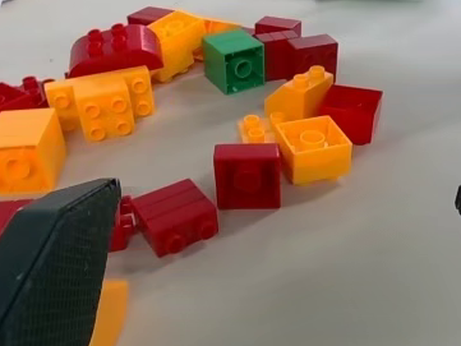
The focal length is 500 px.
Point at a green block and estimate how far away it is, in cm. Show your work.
Position in the image: (233, 54)
Edges: (232, 31), (236, 92)
Apparent size = √((236 - 232)² + (92 - 31)²) = 61 px
Real size ≈ 4.3 cm
Depth = focal length · real size / apparent size = 500 · 4.3 / 61 = 35.2 cm
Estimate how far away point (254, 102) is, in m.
0.337
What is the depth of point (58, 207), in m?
0.078
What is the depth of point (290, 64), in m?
0.356
